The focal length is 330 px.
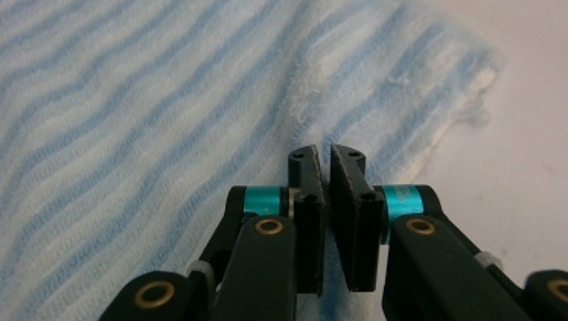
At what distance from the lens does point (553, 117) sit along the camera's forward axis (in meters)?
0.129

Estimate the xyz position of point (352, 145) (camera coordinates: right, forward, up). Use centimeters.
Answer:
(2.6, 12.4, 0.6)

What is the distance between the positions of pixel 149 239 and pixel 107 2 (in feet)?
0.392

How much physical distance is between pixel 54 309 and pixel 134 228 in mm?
32

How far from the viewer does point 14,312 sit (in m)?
0.101

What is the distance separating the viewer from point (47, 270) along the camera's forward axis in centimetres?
10.7

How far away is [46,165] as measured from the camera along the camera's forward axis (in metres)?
0.122

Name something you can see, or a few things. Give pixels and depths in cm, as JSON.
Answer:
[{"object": "towel", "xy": [118, 95], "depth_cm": 13.5}]

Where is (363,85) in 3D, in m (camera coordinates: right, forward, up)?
(0.033, 0.136, 0.031)

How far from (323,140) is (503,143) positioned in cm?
6.9

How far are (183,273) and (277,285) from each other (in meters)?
0.056

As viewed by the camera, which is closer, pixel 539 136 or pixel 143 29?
pixel 539 136

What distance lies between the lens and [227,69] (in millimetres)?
140

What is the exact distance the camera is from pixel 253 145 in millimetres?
125

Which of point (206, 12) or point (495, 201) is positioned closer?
point (495, 201)

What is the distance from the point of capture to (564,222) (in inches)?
4.38

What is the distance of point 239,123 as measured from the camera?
0.423ft

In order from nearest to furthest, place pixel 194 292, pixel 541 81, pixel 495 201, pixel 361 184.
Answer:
pixel 194 292
pixel 361 184
pixel 495 201
pixel 541 81
